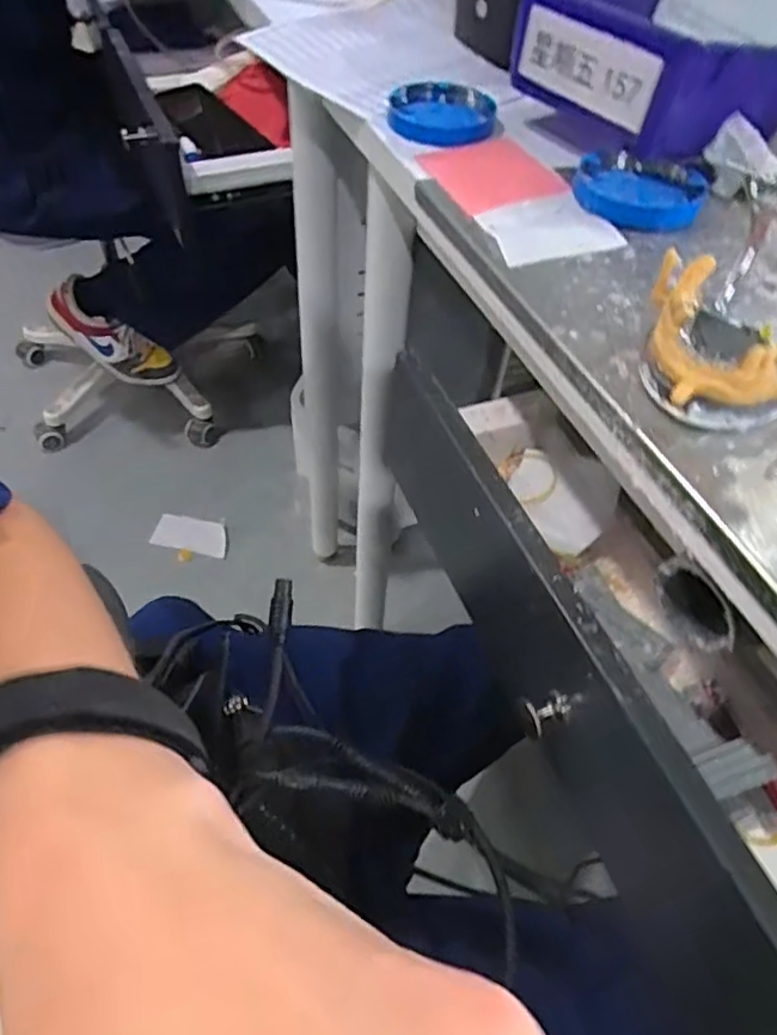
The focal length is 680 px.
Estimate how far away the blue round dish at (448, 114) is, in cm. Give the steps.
Edges: (386, 112), (496, 117)
True span ≈ 8.0 cm
Span in pixels = √((496 - 386)² + (117 - 112)²) = 110 px
Distance = focal length · true span / span in pixels = 680 · 8.0 / 110 = 49.5 cm
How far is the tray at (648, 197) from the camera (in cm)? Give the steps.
Edges: (572, 178), (701, 208)
True span ≈ 8.1 cm
Span in pixels = √((701 - 572)² + (208 - 178)²) = 132 px
Distance = focal length · true span / span in pixels = 680 · 8.1 / 132 = 41.7 cm
